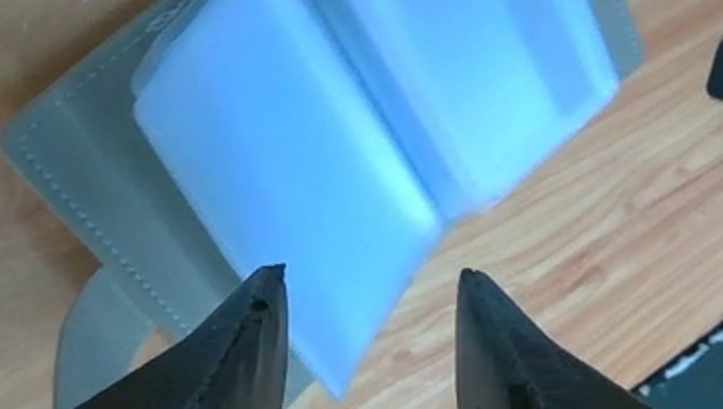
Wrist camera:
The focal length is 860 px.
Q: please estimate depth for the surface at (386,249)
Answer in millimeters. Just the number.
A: 223
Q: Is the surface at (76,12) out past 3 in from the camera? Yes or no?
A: Yes
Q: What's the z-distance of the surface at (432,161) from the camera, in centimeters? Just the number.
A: 23
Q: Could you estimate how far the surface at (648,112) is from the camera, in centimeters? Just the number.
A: 28
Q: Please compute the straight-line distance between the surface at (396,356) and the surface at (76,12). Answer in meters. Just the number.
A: 0.14
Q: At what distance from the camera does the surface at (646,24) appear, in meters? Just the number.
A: 0.26
